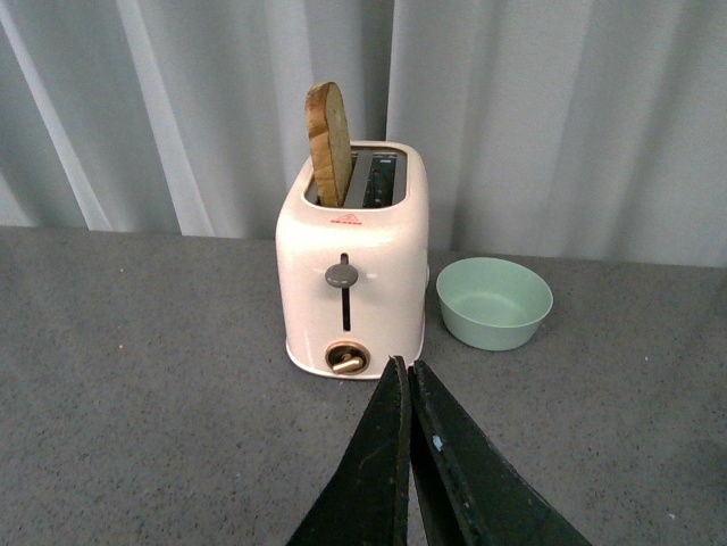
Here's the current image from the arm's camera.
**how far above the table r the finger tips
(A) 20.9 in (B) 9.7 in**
(B)

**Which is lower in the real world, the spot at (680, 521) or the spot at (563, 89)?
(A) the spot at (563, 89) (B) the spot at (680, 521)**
(B)

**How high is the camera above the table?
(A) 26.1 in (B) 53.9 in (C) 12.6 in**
(C)

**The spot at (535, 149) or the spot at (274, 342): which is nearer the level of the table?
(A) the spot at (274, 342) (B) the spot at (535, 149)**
(A)

